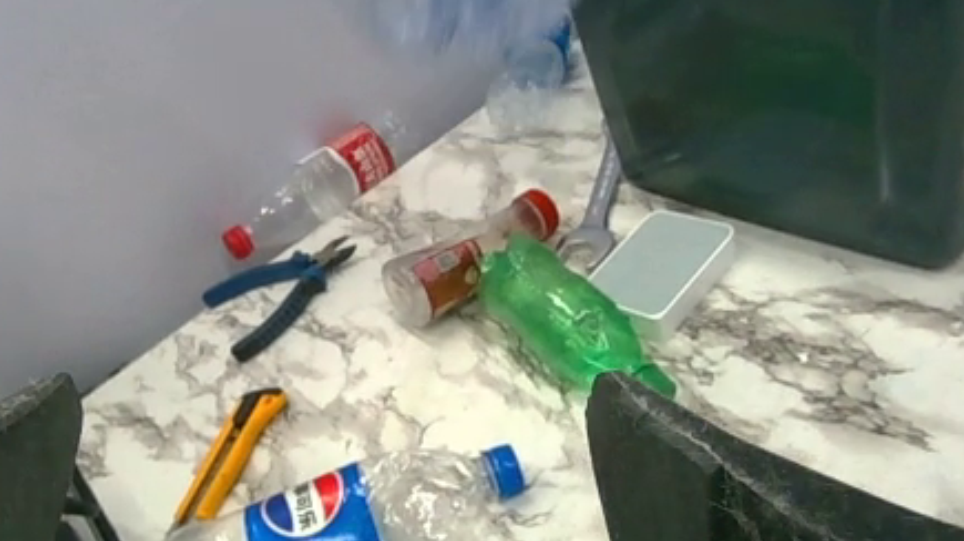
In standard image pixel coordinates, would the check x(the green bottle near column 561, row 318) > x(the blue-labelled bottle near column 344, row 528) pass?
Yes
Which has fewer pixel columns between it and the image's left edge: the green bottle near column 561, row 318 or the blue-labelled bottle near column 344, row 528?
The blue-labelled bottle
